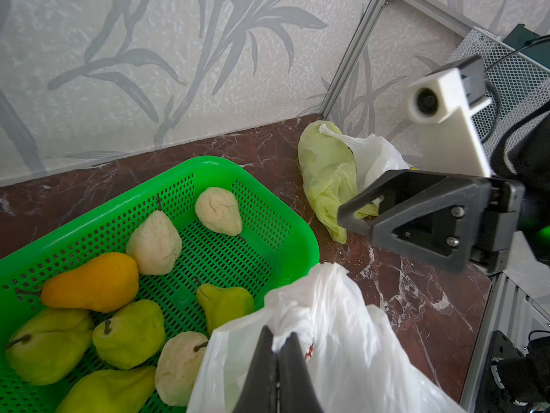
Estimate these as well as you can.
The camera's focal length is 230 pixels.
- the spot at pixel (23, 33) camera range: 299 mm.
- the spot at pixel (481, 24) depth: 531 mm.
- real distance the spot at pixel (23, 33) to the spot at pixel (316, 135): 548 mm.
